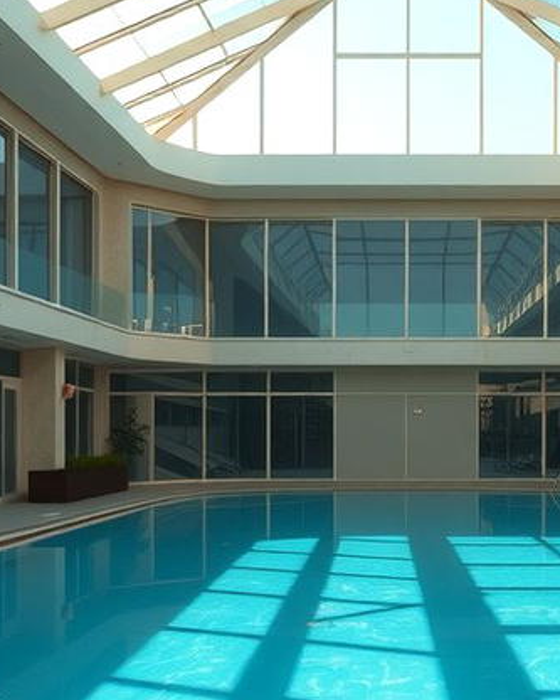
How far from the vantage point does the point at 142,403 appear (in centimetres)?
2389

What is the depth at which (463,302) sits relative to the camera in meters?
23.1

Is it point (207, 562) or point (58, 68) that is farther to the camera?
point (58, 68)

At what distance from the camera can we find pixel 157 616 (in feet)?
30.9

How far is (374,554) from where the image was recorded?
1313 centimetres

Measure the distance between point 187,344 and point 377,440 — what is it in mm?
4209

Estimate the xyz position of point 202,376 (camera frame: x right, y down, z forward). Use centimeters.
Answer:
(-152, 50, 2417)

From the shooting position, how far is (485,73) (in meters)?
21.9

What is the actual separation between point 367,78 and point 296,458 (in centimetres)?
759

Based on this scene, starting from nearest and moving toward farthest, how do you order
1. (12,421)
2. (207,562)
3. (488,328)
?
(207,562)
(12,421)
(488,328)

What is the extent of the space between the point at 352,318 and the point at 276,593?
13.2m

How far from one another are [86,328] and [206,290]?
434 centimetres

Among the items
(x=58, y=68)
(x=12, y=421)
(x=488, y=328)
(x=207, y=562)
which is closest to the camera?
(x=207, y=562)

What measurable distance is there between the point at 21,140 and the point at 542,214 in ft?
33.8

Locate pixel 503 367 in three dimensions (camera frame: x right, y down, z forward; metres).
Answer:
(4.41, 0.35, 23.30)

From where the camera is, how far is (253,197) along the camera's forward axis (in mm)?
23375

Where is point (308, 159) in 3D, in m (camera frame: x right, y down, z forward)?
(0.54, -3.58, 22.26)

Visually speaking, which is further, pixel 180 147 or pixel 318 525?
pixel 180 147

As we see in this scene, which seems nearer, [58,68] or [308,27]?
[58,68]

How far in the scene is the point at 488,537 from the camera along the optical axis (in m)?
14.7

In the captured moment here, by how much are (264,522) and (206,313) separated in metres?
7.65

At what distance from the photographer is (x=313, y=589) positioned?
10.6 metres

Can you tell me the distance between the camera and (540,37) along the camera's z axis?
848 inches
